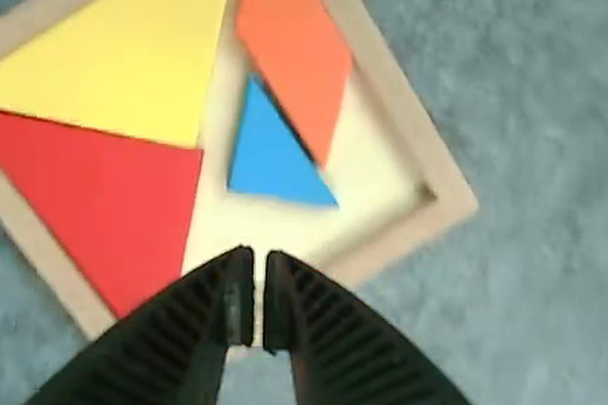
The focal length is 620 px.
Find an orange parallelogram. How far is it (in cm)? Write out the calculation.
Position in the image: (292, 48)
Edge pixels: (254, 61), (328, 16)
Size in the image = √((328 − 254)² + (61 − 16)²) = 87 px
True size ≈ 2.5 cm
Distance = focal length × true size ÷ size in the image = 620 × 2.5 ÷ 87 = 17.8 cm
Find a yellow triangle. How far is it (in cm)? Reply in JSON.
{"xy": [128, 54], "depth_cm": 17.2}
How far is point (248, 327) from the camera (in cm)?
11.7
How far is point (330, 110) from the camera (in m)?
0.180
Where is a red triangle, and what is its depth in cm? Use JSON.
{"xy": [100, 197], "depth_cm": 17.8}
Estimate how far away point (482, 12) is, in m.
0.190
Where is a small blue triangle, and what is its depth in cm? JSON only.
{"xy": [271, 156], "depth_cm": 18.1}
